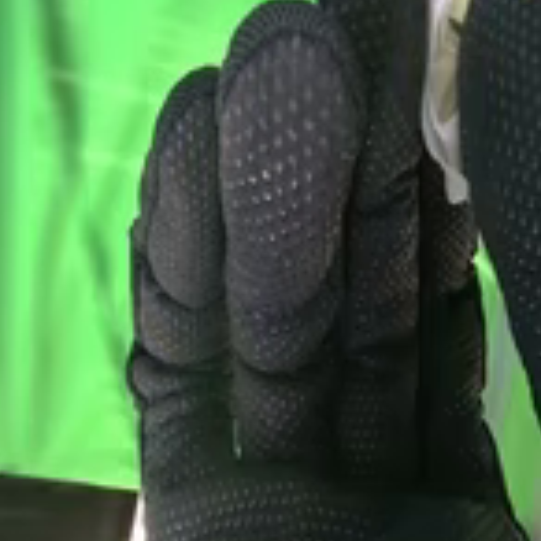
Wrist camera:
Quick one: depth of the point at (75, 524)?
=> 7.2 feet
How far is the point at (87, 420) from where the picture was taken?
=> 4.0 feet
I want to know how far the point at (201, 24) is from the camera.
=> 3.5 feet
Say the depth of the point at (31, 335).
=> 4.0 feet
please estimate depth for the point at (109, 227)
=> 3.8 feet
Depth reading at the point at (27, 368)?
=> 4.0 feet
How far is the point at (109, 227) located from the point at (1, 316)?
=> 1.0 feet
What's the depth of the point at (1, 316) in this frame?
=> 4.0 feet
